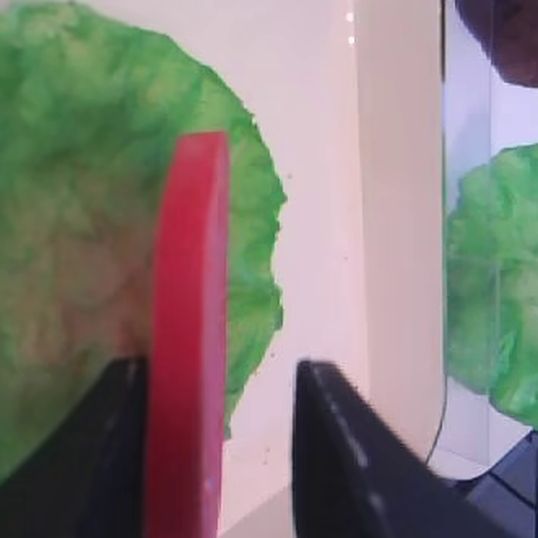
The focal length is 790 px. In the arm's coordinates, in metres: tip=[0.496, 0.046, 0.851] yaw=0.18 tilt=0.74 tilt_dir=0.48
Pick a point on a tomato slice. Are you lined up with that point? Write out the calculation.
Tomato slice: at (190, 255)
Going straight down, the gripper lands at: (52, 316)
Error right in the picture ≈ -0.010 m (measured parallel to the ground, though from here the point appears right of the landing spot)
Error up in the picture ≈ 0.024 m
Picture right, in the arm's axes = (cos(yaw), sin(yaw)) = (cos(0.18), sin(0.18)) = (0.984, 0.179)
Picture up, in the arm's axes = (-sin(yaw), cos(yaw)) = (-0.179, 0.984)
Move = error right × picture right + error up × picture up = -0.010 × (0.984, 0.179) + 0.024 × (-0.179, 0.984) = (-0.014, 0.022) m
Goal = tip + move = (0.496, 0.046) + (-0.014, 0.022) = (0.482, 0.068) m
Length of the move = √((-0.014)² + 0.022²) = 0.026 m
Lined up (within 0.02 m)? 0.026 ≥ 0.02, so no
